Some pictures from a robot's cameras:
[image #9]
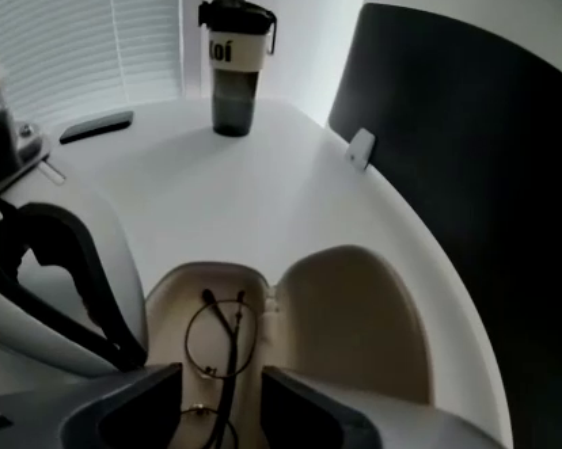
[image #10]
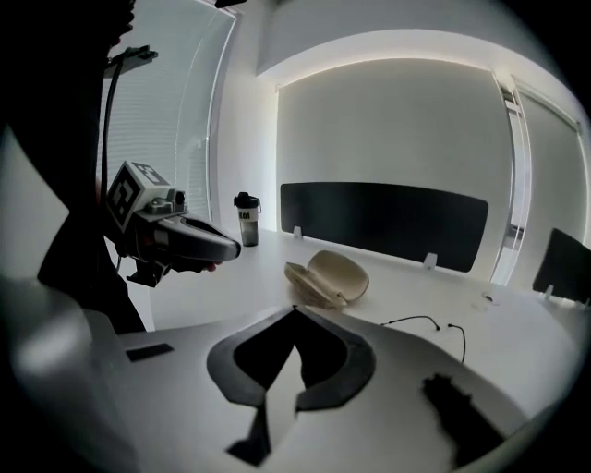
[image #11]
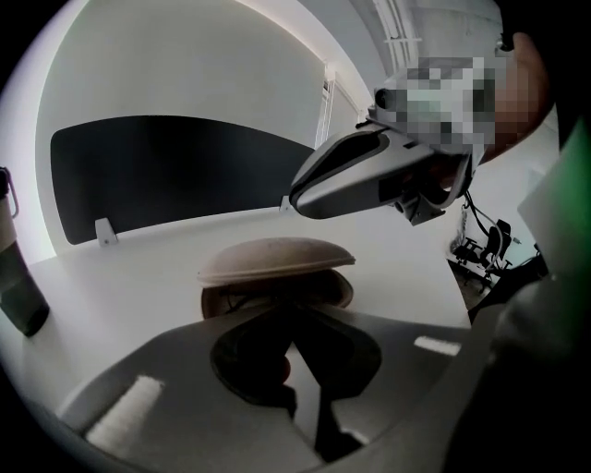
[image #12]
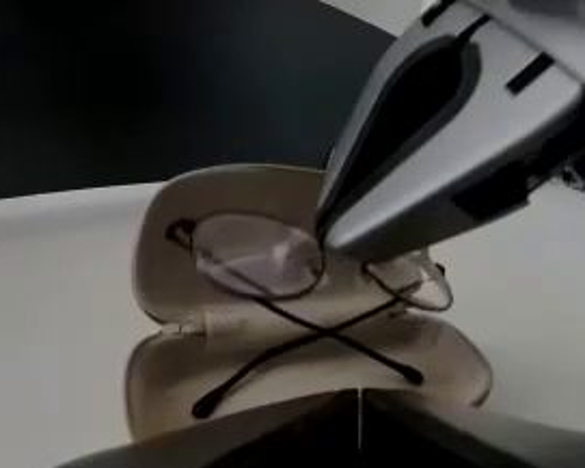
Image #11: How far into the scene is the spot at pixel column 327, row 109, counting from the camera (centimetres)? 79 cm
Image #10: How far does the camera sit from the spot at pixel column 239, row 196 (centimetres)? 50 cm
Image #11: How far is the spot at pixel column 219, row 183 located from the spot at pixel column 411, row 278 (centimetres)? 50 cm
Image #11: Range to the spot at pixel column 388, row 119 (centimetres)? 9 cm
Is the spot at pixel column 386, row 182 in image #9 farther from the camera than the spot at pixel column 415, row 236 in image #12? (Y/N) Y
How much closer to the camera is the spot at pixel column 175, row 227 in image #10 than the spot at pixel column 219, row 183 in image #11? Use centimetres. 20 cm
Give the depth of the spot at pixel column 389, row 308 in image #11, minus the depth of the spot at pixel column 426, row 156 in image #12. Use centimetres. 8 cm
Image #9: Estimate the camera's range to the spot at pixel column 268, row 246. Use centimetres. 20 cm
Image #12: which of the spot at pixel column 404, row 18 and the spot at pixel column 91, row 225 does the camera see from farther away the spot at pixel column 404, row 18
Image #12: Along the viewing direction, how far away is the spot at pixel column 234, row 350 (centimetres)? 16 cm
